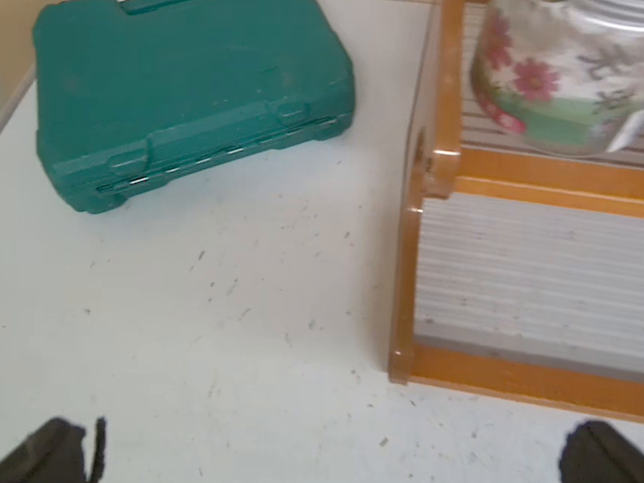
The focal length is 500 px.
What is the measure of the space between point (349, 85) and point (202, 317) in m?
0.19

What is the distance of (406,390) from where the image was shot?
333mm

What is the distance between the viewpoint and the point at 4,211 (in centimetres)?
39.2

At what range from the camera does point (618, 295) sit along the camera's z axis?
357 millimetres

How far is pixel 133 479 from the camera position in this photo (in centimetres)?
31.3

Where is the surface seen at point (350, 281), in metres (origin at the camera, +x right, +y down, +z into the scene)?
(0.021, 0.024, 0.364)

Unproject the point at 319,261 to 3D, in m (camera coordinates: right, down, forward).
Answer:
(-0.001, 0.011, 0.371)

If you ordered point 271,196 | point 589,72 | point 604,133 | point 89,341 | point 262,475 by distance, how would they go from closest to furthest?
point 589,72 → point 604,133 → point 262,475 → point 89,341 → point 271,196

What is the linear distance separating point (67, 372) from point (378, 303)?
207 mm

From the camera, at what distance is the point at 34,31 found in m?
0.41

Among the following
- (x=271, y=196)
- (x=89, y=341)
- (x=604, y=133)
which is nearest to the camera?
(x=604, y=133)

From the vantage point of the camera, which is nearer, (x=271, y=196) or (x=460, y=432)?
(x=460, y=432)

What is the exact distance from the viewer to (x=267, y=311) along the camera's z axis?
35.6 cm

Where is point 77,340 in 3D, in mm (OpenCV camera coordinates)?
(-162, 58, 348)

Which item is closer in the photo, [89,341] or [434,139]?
[434,139]

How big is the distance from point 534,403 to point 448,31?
20.9cm

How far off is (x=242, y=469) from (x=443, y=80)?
235mm

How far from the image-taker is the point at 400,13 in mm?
493

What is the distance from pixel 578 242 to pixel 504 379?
0.416ft

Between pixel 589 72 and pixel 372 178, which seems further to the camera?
pixel 372 178

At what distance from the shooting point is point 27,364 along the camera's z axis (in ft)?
1.12

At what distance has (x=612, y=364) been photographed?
0.34m

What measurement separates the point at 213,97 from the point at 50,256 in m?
0.16
